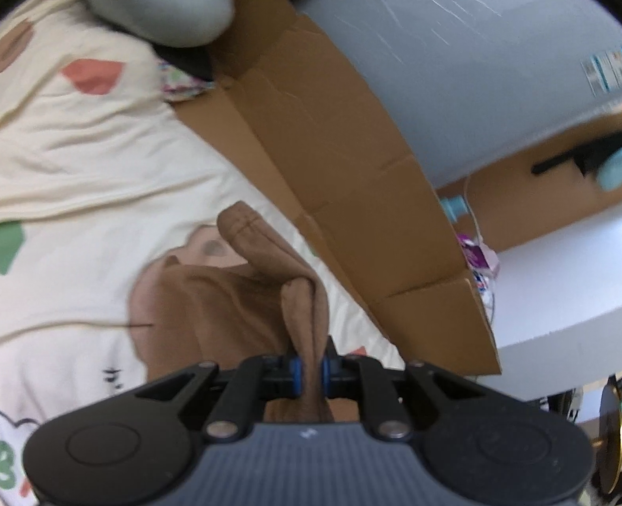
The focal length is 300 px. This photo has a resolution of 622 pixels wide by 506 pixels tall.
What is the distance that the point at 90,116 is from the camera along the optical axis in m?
0.22

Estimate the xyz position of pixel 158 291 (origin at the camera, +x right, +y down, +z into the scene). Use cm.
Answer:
(-14.5, 3.4, 24.9)

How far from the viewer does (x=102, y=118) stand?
23.8 cm

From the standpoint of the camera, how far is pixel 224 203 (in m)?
0.35

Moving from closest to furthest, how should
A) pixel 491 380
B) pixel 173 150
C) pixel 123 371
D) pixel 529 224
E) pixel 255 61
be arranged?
pixel 123 371 < pixel 173 150 < pixel 255 61 < pixel 491 380 < pixel 529 224

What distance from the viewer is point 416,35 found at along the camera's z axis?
13.40 inches

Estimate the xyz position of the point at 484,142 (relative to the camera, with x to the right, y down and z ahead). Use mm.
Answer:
(286, -188, 396)

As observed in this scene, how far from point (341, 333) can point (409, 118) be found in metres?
0.36

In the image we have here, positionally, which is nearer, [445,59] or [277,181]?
[445,59]

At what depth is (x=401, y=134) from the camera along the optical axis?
40.0 centimetres

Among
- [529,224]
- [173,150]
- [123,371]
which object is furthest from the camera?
[529,224]

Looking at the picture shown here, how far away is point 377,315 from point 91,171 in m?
0.53

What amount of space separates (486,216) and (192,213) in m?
0.69

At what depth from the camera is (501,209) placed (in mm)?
631

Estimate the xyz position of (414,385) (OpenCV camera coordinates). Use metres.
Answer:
(0.030, 0.038, 0.074)

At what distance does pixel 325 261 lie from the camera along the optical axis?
20.13 inches

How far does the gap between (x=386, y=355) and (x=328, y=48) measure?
0.54 m

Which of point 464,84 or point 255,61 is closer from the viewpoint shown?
point 464,84

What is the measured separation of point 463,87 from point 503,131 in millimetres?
97

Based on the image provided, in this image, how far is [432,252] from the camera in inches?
17.71

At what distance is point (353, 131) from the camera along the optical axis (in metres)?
0.43

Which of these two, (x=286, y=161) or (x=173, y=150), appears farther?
(x=286, y=161)

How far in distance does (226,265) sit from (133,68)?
0.911 feet
